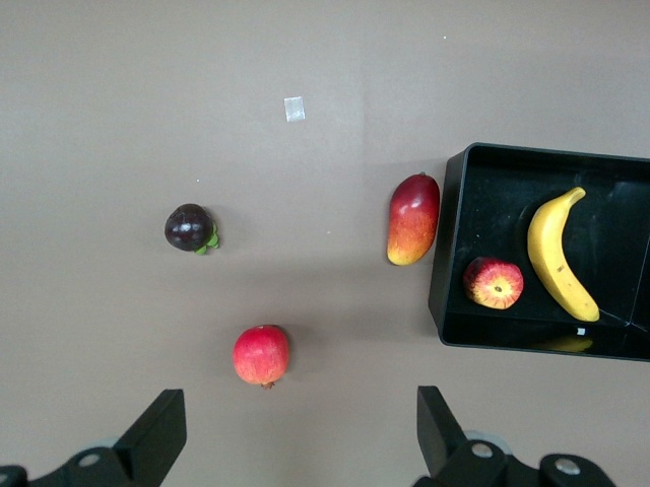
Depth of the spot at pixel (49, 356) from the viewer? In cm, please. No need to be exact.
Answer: Looks like 58 cm.
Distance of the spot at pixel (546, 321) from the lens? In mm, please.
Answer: Looks like 574 mm.
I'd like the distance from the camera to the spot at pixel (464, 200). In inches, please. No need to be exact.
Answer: Maybe 21 in.
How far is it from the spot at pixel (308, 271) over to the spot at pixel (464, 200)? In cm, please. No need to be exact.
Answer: Somewhere around 24 cm.
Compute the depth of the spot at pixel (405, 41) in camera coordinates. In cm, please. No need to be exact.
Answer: Looks like 51 cm.
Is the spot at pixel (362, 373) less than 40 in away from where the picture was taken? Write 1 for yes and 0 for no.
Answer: 1
